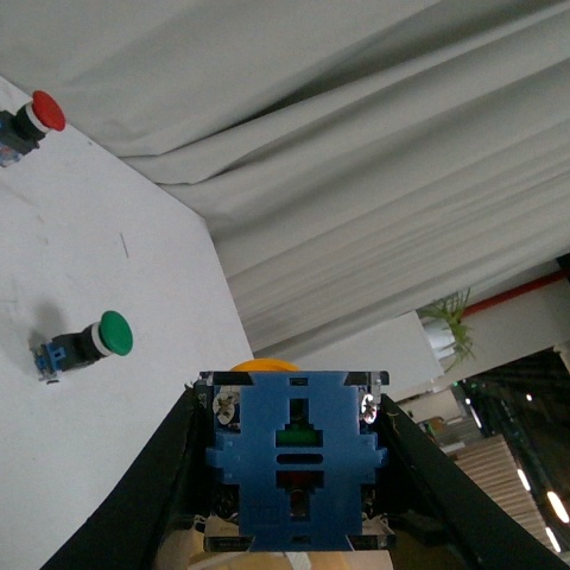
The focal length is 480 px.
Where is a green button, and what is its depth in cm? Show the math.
Position in the image: (114, 327)
Opposite edges: (101, 318), (131, 348)
Size in the image = √((131 - 101)² + (348 - 318)²) = 42 px
Physical size ≈ 3.5 cm
Distance = focal length × physical size / size in the image = 480 × 3.5 / 42 = 40.0 cm
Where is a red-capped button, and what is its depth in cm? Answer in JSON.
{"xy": [49, 112], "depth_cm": 41.8}
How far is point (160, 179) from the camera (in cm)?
78.1
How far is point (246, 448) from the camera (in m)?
0.082
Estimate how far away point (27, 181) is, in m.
0.473
